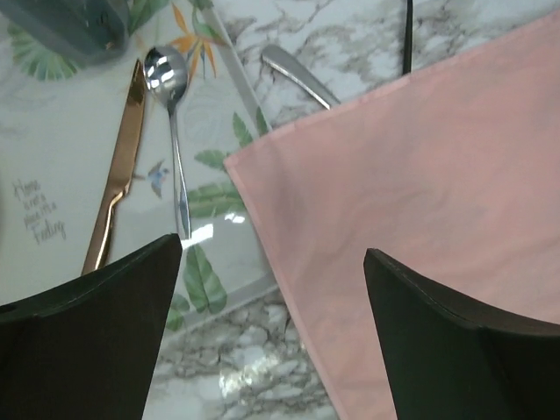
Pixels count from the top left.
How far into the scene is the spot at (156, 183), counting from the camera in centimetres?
30.2 centimetres.
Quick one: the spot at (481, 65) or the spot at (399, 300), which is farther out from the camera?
The spot at (481, 65).
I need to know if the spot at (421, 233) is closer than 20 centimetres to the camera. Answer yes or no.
No.
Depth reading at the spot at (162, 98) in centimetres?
29.4 centimetres.
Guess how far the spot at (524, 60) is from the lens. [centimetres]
32.0 centimetres.
